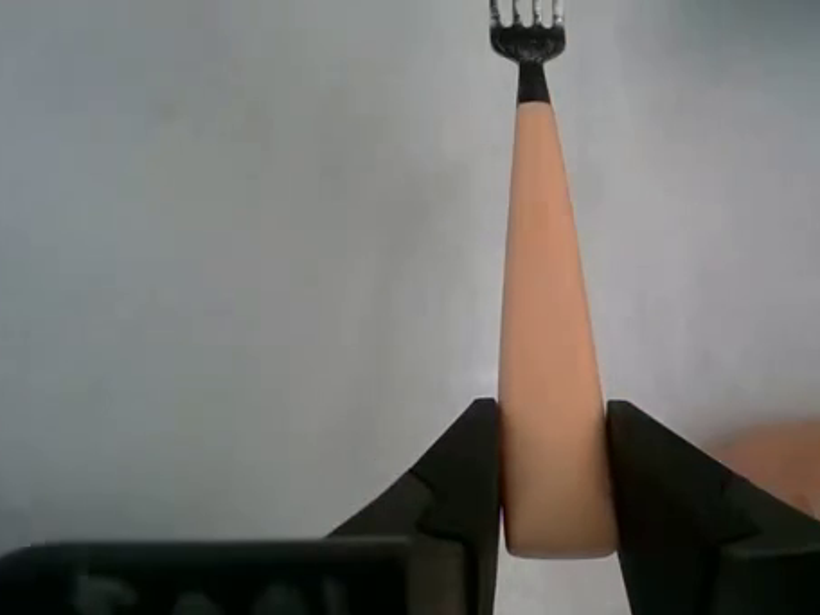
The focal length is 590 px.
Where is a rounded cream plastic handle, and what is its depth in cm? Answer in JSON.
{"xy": [556, 477], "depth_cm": 9.6}
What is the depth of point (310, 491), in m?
0.268
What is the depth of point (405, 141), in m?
0.303
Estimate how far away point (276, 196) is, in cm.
28.7
